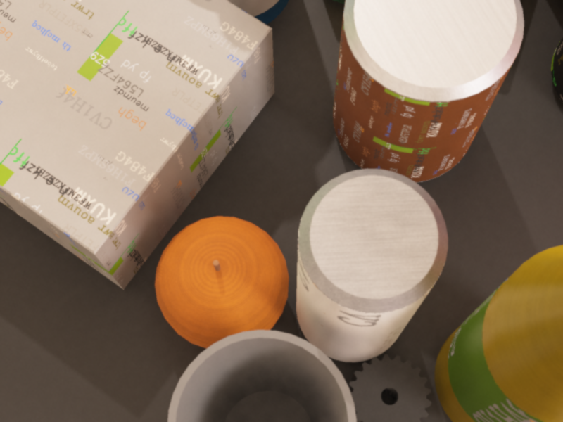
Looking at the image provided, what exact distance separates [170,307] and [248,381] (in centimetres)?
4.9

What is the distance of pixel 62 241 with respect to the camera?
433 mm

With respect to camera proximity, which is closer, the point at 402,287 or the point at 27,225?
the point at 402,287

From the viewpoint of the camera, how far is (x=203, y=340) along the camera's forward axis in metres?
0.407

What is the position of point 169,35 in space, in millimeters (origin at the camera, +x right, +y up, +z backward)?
(-50, 79, -414)

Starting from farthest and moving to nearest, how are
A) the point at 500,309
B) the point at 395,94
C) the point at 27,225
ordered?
the point at 27,225
the point at 395,94
the point at 500,309

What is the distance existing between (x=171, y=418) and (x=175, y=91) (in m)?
0.146

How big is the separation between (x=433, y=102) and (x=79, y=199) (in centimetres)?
15.4

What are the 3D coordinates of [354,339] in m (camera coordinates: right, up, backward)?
(0.030, -0.052, -0.372)

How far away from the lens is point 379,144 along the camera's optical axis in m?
0.424

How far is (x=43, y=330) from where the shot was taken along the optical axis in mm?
447

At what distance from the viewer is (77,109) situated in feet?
1.326

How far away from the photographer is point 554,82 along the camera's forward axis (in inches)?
18.66

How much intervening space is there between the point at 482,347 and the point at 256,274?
0.366 feet

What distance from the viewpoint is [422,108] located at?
0.374 metres

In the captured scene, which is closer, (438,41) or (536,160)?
(438,41)

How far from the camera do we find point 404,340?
0.444 metres

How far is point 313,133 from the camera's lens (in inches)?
18.75

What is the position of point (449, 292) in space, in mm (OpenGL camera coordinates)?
(83, -40, -451)

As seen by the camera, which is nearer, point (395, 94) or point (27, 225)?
point (395, 94)

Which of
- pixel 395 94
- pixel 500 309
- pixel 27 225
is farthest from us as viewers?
pixel 27 225

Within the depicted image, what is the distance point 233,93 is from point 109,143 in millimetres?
63

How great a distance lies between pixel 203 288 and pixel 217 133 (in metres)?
0.082
